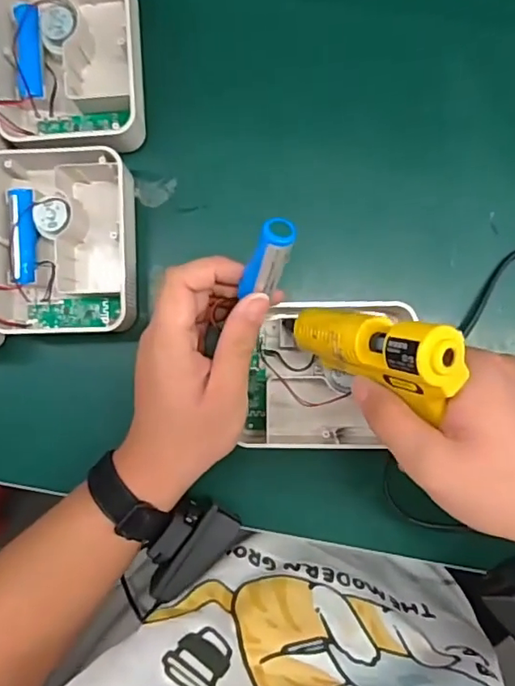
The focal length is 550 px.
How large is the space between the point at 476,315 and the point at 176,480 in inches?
9.76

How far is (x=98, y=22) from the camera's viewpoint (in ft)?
1.355

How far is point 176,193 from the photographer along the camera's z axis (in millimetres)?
418

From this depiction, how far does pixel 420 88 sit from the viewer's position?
16.90 inches

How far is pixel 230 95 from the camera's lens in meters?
0.423

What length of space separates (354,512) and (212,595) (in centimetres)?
12.0

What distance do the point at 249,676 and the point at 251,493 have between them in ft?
0.402

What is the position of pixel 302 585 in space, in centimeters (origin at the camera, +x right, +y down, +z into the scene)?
(3.1, 17.1, 38.7)

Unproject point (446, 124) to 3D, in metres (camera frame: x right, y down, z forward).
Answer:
(0.144, -0.168, 0.428)

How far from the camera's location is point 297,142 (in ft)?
1.421

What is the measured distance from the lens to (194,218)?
1.386ft

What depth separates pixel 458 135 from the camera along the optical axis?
16.81 inches

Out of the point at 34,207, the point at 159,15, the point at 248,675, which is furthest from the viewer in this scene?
the point at 159,15

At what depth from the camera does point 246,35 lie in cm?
42.3

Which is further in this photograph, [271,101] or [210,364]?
[271,101]

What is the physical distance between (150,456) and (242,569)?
0.376 feet

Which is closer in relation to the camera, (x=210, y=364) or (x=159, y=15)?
(x=210, y=364)

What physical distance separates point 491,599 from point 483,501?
0.076 m

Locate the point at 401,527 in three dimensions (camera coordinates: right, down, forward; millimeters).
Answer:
(104, 133, 401)

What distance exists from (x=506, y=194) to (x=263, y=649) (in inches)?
14.06

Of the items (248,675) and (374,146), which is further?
(374,146)

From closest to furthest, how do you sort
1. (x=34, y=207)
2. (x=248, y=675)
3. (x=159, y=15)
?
(x=248, y=675), (x=34, y=207), (x=159, y=15)

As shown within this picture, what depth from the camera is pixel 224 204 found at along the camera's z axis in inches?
16.82
